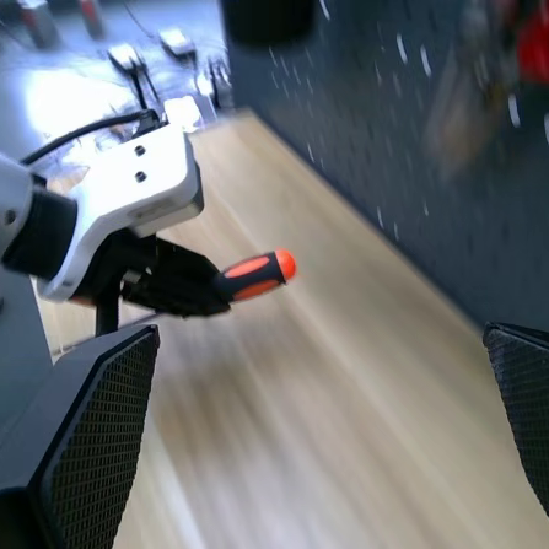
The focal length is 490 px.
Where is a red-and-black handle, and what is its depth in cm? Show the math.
Position in the image: (258, 275)
Edges: (219, 290), (293, 261)
Apparent size = sqrt((293 - 219)^2 + (290 - 261)^2) = 79 px
Physical size: about 5.2 cm
Distance = focal length * physical size / apparent size = 490 * 5.2 / 79 = 32.3 cm
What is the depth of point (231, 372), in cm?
34.8
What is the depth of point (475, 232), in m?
0.321
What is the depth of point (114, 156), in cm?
24.7
